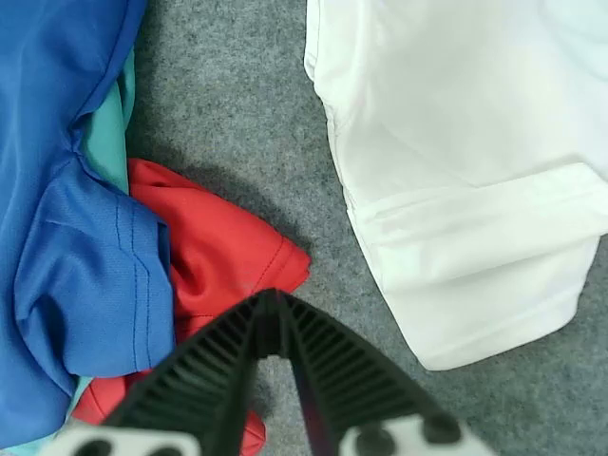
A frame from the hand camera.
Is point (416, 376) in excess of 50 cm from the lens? no
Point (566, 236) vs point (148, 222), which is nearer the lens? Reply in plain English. Point (148, 222) is nearer.
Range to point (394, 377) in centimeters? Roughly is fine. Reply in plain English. Its depth is about 9 cm.
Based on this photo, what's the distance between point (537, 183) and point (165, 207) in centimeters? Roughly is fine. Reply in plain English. About 19 cm apart.
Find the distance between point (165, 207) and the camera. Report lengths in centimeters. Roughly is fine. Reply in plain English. Its depth is about 20 cm.
